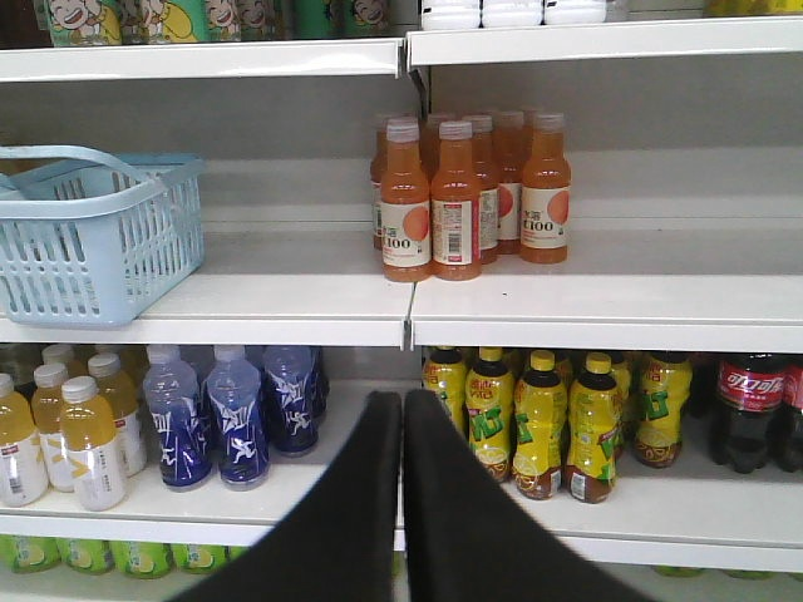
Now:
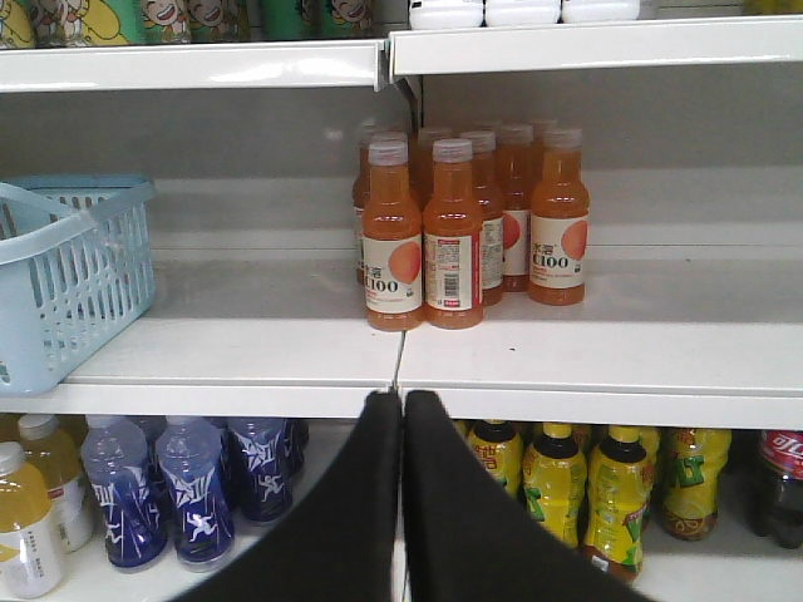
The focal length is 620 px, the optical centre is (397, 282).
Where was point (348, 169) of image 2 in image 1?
[366, 151]
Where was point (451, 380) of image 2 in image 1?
[454, 315]
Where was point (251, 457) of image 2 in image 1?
[284, 395]
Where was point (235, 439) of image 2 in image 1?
[270, 380]
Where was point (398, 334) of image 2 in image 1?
[410, 284]
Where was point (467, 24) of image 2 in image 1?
[467, 26]
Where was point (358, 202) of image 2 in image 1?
[375, 177]
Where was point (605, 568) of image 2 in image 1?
[583, 483]
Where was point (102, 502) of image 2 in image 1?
[159, 429]
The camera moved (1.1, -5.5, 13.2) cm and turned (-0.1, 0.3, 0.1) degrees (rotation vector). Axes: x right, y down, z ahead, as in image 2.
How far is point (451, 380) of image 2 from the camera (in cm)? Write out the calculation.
Same point in image 1: (454, 315)
Lens distortion: small
With the camera's turn undone = (454, 315) rotated by (0.1, -0.3, -0.1) degrees = (451, 314)
Shift in y = 314 - 380 = -66 px
Pixels from centre = 314 - 282 = 32 px
Depth = (focal length * move down - pixels from centre * move ahead) / shift = (620 * (-5.5) - 32 * 13.2) / (-66) = (-3410 - 422.4) / (-66) = -3832.4 / (-66) = 58.1 cm
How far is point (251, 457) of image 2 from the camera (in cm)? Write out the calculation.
Same point in image 1: (284, 395)
Lens distortion: small
With the camera's turn undone = (284, 395) rotated by (0.1, -0.3, -0.1) degrees = (281, 394)
Shift in y = 394 - 457 = -63 px
Pixels from centre = 394 - 282 = 112 px
Depth = (focal length * move down - pixels from centre * move ahead) / shift = (620 * (-5.5) - 112 * 13.2) / (-63) = (-3410 - 1478.4) / (-63) = -4888.4 / (-63) = 77.6 cm
